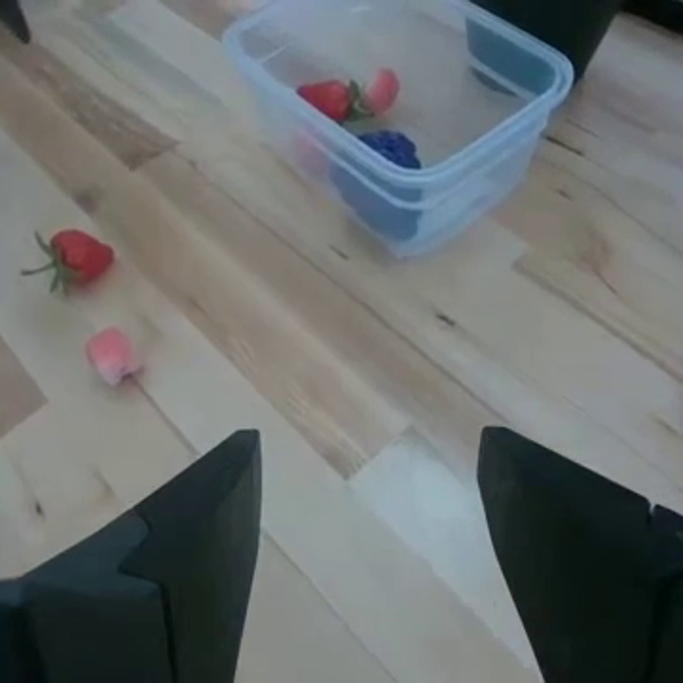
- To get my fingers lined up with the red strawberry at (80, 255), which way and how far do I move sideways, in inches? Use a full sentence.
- Taken left-right from the claw, the red strawberry at (80, 255) is located 5.7 in to the left.
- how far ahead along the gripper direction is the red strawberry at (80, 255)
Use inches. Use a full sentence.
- The forward offset of the red strawberry at (80, 255) from the gripper's fingertips along the gripper's pointing direction is 10.1 in.
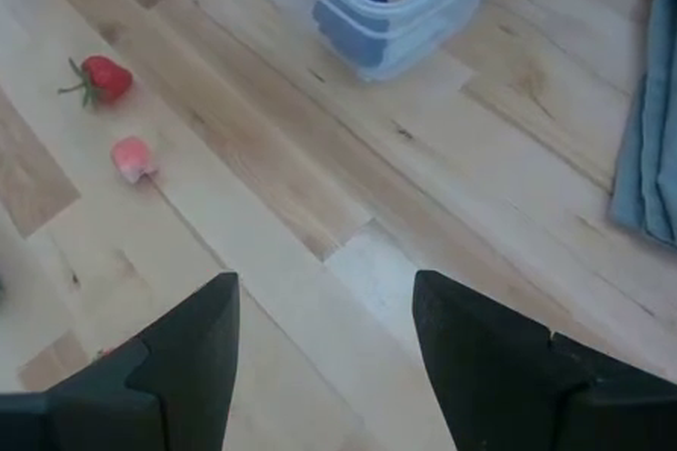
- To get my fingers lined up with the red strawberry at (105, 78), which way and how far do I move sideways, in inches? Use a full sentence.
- Taken left-right from the claw, the red strawberry at (105, 78) is located 5.3 in to the left.
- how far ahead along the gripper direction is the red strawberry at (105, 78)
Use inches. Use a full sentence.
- The forward offset of the red strawberry at (105, 78) from the gripper's fingertips along the gripper's pointing direction is 10.3 in.
